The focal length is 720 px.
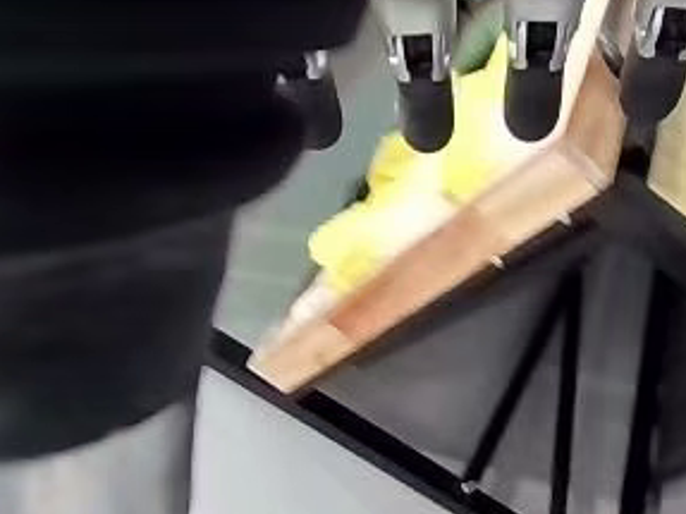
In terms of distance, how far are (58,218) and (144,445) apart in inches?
1.12

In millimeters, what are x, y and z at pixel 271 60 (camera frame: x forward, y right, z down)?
(62, -6, -17)

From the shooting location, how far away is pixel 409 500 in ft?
3.232

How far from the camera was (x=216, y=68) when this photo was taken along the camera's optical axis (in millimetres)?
59

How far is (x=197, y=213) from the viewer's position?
0.063 m

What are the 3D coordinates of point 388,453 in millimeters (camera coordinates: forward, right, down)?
(990, 63, 270)

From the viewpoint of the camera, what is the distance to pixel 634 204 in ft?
2.029

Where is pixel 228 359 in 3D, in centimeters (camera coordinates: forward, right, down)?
(98.0, -15.1, 13.7)

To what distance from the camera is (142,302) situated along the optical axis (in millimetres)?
66

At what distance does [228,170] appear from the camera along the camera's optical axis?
0.063 metres

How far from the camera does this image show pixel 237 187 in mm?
64

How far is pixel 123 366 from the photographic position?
0.225 ft

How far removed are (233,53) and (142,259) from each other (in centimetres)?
1.9

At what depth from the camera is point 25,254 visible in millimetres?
58
